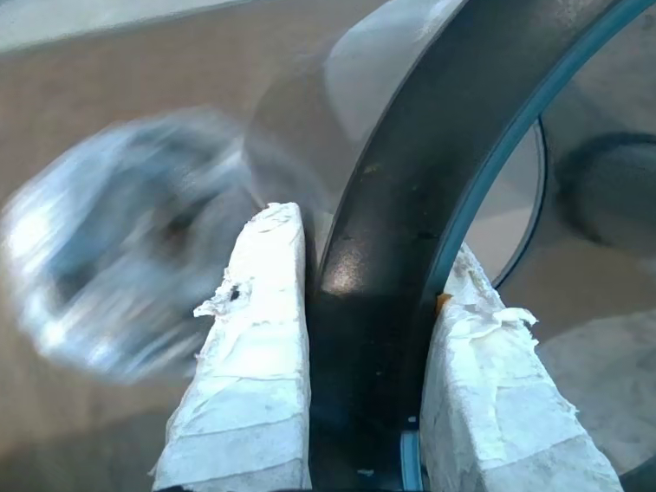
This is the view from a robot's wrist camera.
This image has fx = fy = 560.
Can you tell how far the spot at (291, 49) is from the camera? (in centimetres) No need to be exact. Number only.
77
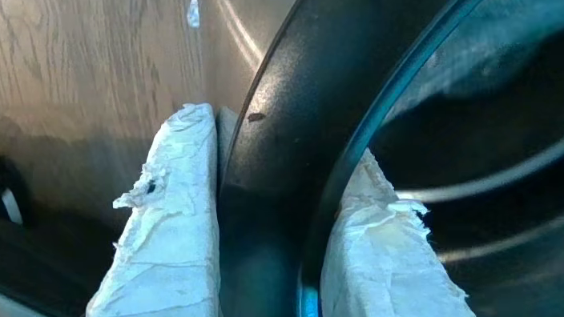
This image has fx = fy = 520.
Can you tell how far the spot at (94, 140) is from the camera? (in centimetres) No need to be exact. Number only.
62
